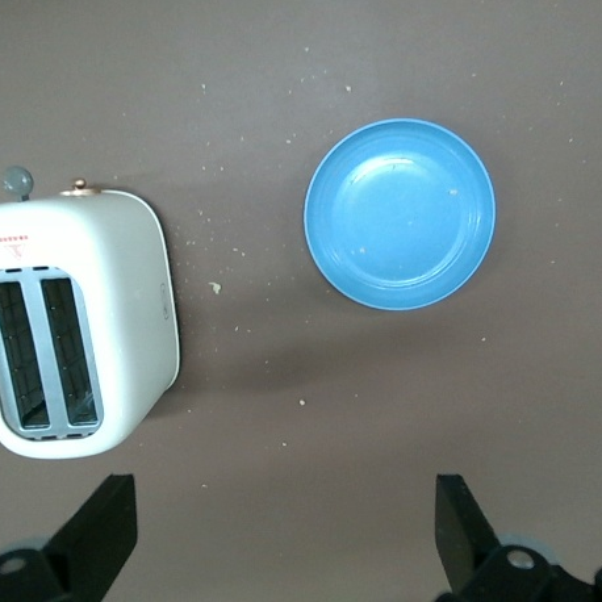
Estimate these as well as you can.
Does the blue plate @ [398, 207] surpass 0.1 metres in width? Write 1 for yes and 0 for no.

1

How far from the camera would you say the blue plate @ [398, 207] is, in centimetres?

Approx. 54.5 centimetres

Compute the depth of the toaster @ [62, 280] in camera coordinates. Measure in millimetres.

Approx. 421 millimetres

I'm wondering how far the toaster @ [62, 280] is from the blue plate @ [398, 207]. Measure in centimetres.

Approx. 33.3 centimetres

